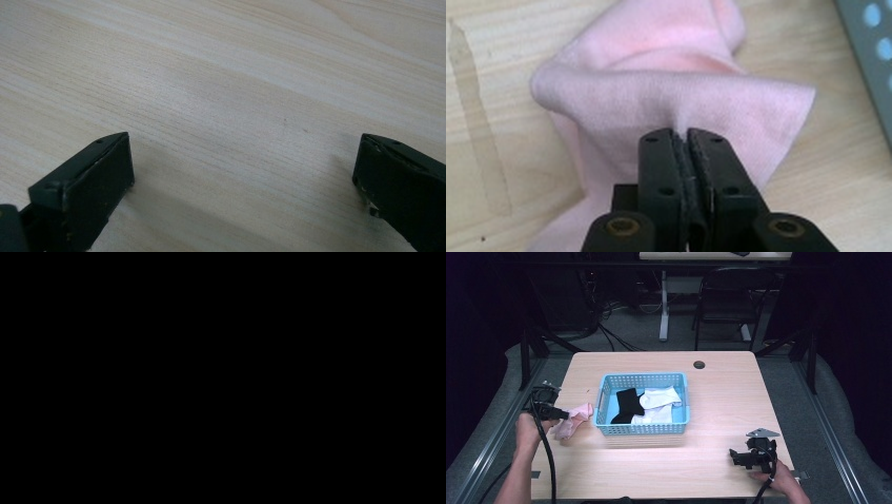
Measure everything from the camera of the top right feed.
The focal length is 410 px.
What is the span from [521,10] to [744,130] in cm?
11.5

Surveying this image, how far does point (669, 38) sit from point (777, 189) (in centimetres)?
8.2

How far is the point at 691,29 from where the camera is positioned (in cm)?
17.6

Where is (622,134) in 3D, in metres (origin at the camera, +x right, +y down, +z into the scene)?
(-0.018, 0.003, 0.150)

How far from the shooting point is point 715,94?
13.9 centimetres

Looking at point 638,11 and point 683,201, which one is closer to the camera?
point 683,201

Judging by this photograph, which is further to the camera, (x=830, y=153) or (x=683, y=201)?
(x=830, y=153)

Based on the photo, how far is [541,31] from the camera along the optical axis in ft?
0.602

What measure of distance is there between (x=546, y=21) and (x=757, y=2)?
9.8cm

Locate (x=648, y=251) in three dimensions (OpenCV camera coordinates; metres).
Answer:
(-0.003, 0.021, 0.066)

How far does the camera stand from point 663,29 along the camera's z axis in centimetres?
17.5

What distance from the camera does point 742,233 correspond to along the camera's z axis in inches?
3.18

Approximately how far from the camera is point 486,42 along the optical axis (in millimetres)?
180

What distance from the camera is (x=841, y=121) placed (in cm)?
19.2

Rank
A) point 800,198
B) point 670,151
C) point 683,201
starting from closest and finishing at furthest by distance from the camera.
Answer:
1. point 683,201
2. point 670,151
3. point 800,198

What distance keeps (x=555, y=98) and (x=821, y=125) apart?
0.389 ft

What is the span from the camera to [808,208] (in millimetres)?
184

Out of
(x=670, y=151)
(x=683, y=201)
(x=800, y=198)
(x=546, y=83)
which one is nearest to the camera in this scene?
(x=683, y=201)

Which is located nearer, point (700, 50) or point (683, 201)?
point (683, 201)

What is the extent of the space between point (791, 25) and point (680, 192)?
0.457ft

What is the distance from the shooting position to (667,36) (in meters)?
0.176

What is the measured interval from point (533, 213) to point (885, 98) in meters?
0.160

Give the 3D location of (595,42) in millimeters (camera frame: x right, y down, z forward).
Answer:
(-31, -35, 173)
